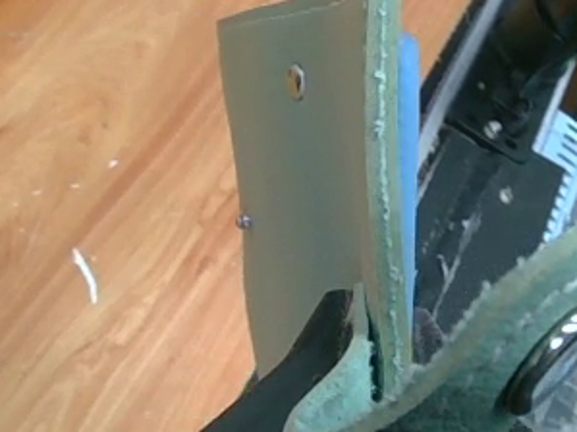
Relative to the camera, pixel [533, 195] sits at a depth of 0.60 meters.
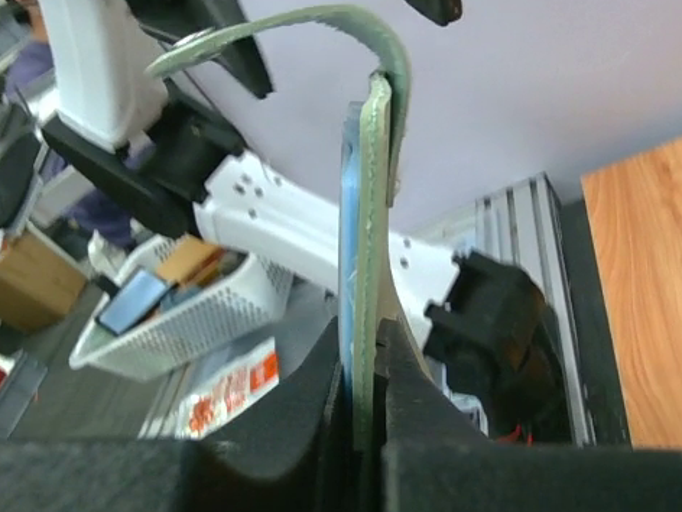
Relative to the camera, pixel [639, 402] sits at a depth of 0.45 meters.
